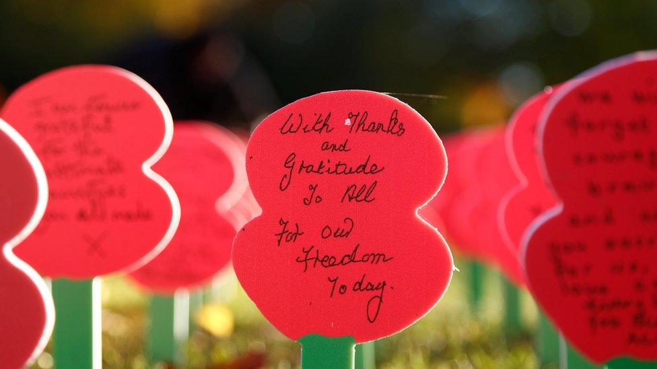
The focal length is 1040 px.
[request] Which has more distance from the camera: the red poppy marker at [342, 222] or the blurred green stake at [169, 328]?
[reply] the blurred green stake
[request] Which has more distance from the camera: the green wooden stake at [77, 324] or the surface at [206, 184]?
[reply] the surface at [206, 184]
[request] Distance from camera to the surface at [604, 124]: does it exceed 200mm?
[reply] yes
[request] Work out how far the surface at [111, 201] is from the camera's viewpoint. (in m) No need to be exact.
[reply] 0.66m
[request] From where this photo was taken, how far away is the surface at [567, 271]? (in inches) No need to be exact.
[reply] 23in
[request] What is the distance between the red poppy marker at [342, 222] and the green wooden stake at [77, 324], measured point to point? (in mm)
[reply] 194mm
